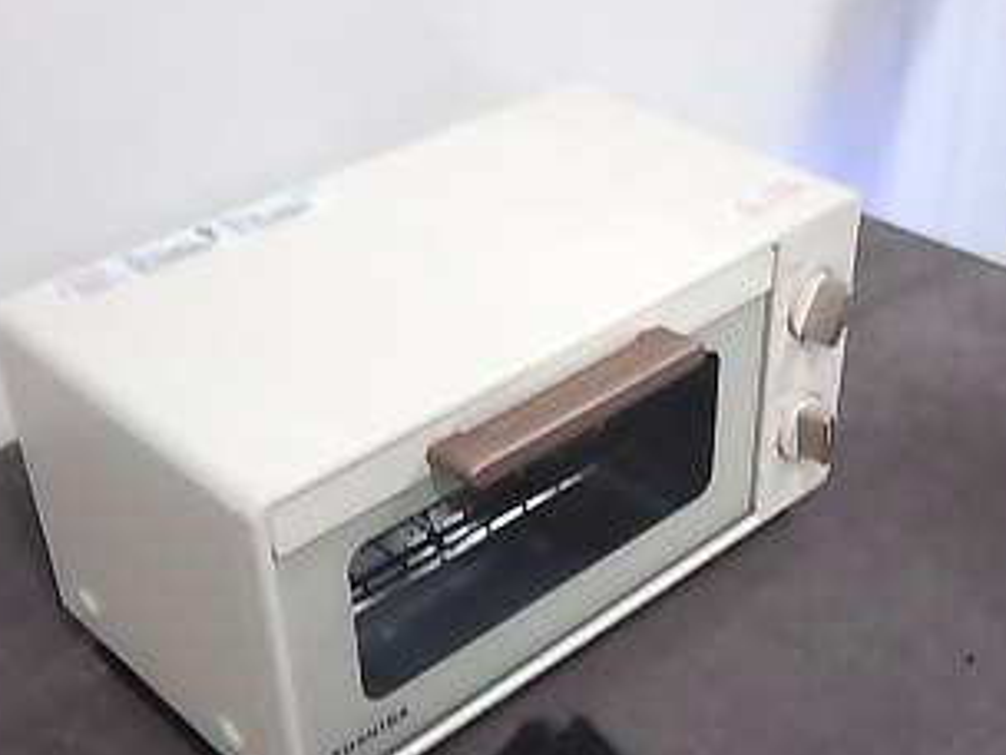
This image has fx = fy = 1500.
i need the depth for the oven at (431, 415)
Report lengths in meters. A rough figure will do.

0.58 m

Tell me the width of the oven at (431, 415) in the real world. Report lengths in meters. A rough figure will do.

0.26 m

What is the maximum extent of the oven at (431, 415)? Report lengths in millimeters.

408 mm

